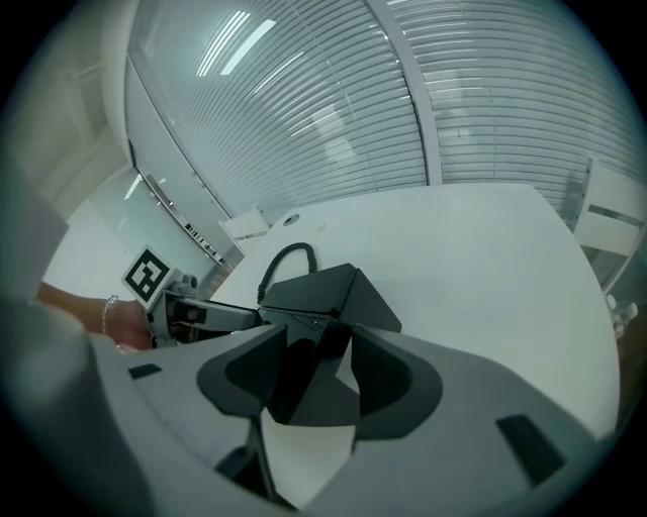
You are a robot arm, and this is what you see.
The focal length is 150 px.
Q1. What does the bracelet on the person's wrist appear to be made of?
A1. The bracelet appears to be made of silver-coloured metal.

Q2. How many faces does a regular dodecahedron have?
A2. Twelve faces

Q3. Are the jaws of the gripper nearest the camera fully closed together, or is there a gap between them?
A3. There is a gap; they are open

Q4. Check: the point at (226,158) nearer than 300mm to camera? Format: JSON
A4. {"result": false}

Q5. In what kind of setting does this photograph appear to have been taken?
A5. An office or meeting room

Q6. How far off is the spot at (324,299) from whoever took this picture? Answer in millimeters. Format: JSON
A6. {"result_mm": 109}

